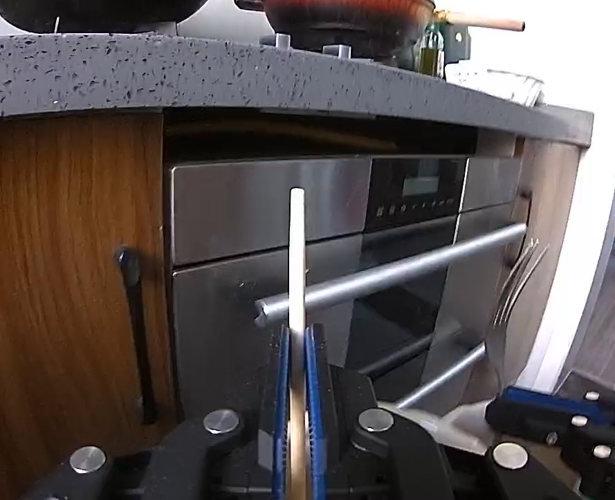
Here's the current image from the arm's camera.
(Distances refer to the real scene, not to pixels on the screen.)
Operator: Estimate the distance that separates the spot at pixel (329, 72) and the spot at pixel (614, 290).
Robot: 95.6in
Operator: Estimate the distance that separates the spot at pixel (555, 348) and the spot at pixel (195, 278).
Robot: 43.6in
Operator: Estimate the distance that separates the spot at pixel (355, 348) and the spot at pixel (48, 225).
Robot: 14.1in
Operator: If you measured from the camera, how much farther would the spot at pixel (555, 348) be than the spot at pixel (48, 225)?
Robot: 32.0in
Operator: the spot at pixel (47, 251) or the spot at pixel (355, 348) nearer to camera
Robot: The spot at pixel (47, 251)
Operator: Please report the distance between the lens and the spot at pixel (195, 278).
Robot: 12.4in
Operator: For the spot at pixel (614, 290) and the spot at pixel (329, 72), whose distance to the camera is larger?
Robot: The spot at pixel (614, 290)
